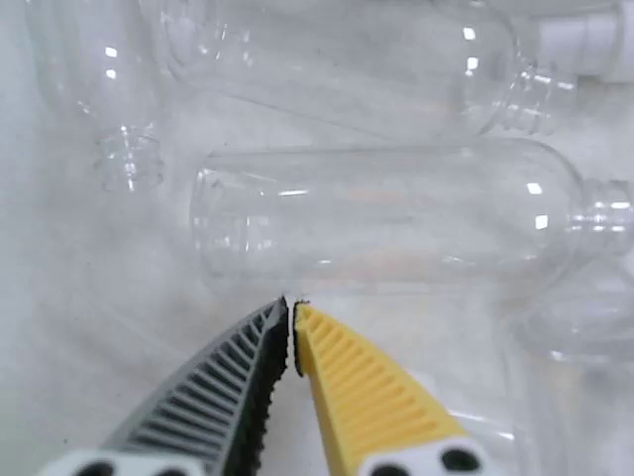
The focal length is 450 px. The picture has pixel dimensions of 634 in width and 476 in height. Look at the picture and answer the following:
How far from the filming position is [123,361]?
0.534ft

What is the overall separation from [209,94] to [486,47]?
0.336 feet

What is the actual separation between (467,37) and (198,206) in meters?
0.11

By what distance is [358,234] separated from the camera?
0.15 meters

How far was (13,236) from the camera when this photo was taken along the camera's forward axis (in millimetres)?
171

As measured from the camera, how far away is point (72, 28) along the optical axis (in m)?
0.17

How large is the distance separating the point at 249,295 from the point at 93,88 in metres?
0.10

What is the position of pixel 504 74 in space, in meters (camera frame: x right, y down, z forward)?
(0.064, -0.056, 0.153)

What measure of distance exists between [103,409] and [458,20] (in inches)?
7.40

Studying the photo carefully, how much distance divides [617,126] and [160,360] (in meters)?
0.17

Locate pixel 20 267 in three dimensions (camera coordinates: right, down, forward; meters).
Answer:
(-0.113, 0.010, 0.170)

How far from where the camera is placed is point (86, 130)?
0.573ft

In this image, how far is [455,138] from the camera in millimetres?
158

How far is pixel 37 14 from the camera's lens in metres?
0.18

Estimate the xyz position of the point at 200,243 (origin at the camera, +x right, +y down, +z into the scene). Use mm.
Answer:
(-43, 1, 164)

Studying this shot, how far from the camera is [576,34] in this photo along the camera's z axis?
148 mm

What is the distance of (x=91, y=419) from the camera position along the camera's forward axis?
162 millimetres
